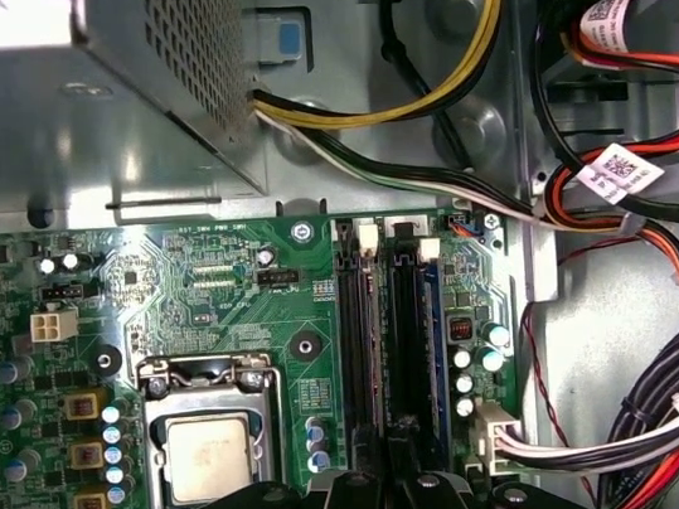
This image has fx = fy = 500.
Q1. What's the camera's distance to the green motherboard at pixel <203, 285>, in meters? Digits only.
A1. 0.189

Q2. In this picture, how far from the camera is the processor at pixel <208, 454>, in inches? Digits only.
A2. 7.2

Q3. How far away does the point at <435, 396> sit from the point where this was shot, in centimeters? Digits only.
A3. 17.1

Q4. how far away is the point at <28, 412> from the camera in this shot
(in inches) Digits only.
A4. 7.3

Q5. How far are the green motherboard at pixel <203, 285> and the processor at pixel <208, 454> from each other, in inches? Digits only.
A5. 2.4

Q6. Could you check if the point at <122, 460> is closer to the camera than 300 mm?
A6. Yes

